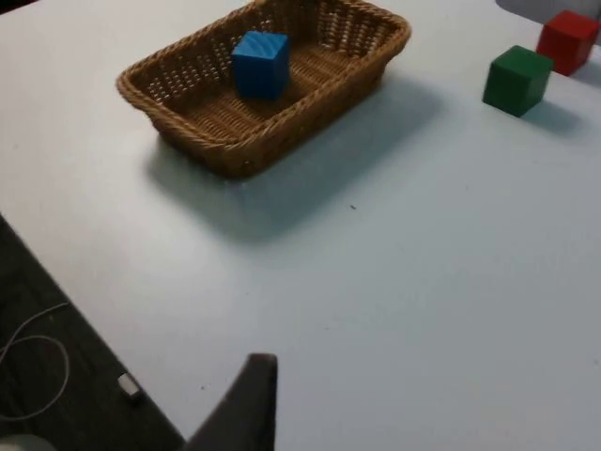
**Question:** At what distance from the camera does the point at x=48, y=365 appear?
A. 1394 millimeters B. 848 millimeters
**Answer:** A.

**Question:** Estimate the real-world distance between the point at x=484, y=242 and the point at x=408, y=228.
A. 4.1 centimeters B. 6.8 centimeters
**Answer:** B.

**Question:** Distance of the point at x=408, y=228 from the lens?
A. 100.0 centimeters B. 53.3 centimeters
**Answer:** B.

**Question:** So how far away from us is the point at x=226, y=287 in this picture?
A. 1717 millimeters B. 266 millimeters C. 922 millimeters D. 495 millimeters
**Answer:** D.

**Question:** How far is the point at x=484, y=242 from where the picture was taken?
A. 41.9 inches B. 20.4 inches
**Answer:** B.

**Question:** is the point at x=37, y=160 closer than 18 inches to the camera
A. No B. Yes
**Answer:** A.

